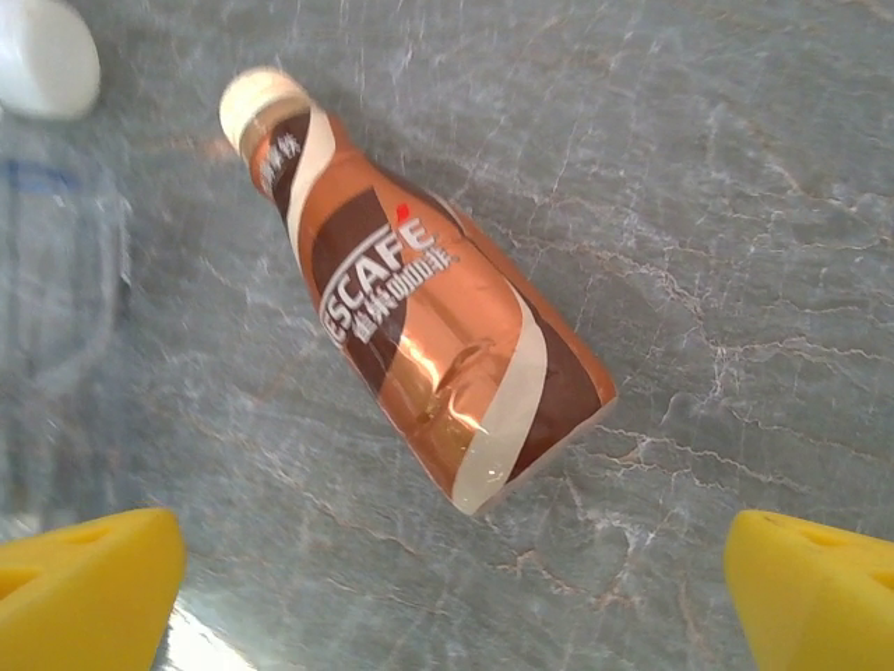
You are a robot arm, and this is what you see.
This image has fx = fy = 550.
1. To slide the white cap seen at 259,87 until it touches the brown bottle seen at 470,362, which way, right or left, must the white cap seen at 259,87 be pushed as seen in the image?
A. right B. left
A
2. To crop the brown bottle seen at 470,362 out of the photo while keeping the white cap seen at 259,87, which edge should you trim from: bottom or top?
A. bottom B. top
A
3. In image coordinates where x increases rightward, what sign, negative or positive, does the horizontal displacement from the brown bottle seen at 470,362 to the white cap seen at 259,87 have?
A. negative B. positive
A
